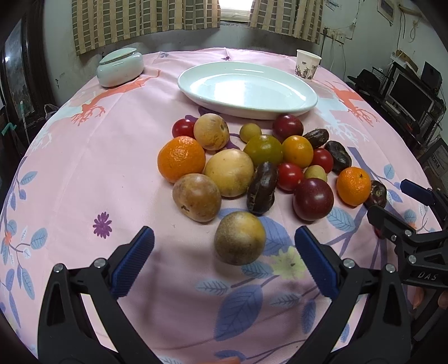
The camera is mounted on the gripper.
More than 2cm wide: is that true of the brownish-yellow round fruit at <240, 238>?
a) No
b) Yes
b
